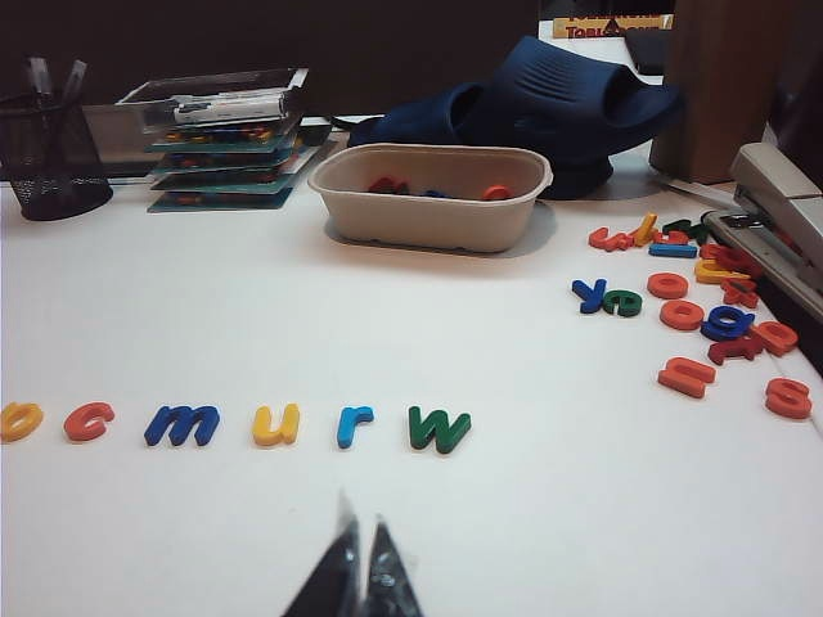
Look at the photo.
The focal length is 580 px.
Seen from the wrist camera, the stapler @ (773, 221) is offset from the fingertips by 24.0 cm to the right.
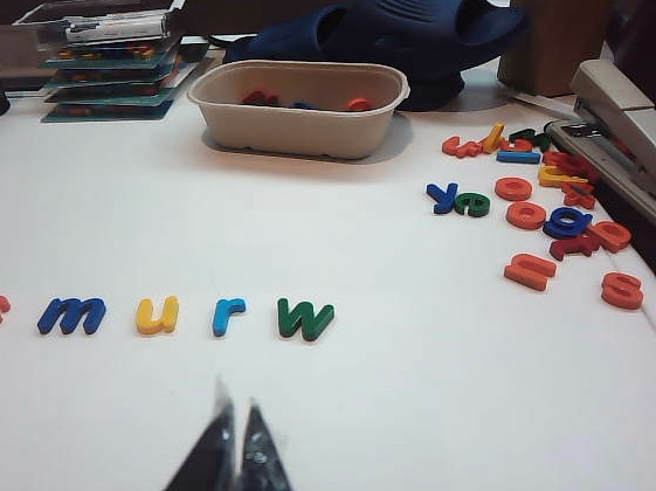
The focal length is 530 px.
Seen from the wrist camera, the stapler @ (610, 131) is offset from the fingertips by 24.1 cm to the right.
